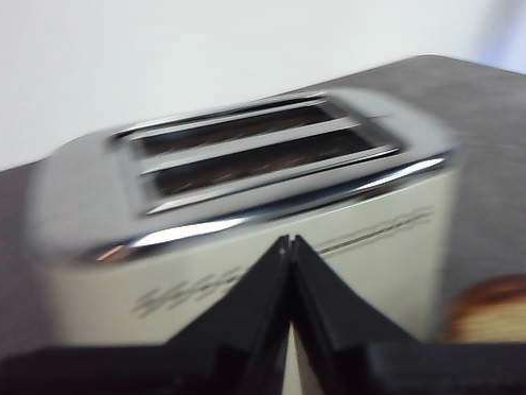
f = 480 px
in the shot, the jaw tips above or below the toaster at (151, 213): below
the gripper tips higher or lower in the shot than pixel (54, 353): higher
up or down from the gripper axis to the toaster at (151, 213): down
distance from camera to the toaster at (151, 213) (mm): 231
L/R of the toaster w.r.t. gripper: left
